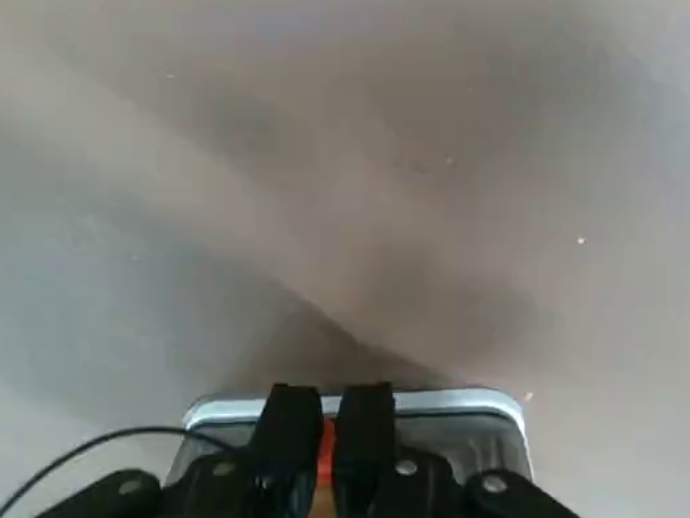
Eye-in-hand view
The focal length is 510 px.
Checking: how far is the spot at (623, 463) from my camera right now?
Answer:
Its depth is about 20.0 cm.
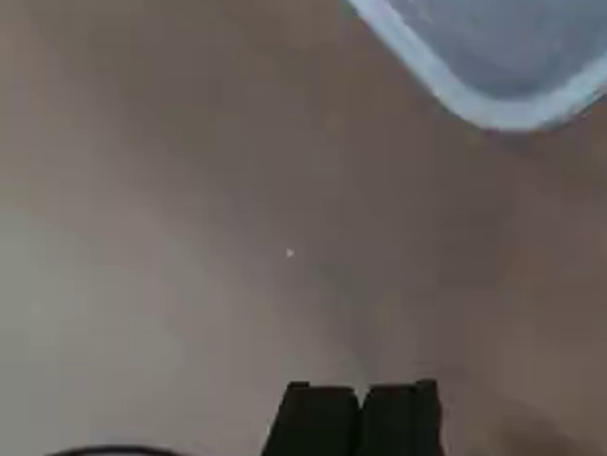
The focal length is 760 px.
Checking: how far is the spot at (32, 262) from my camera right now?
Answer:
Its depth is about 36.7 cm.
